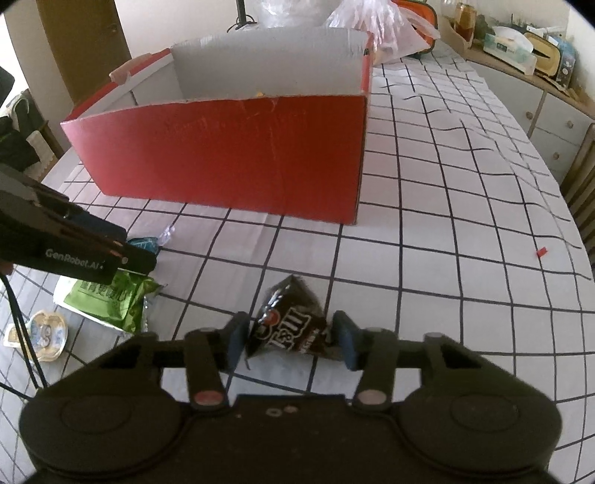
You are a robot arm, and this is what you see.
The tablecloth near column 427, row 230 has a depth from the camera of 0.20 m.
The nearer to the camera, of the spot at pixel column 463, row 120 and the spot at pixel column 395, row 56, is the spot at pixel column 463, row 120.
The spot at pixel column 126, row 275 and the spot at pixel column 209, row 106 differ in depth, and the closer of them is the spot at pixel column 209, row 106.
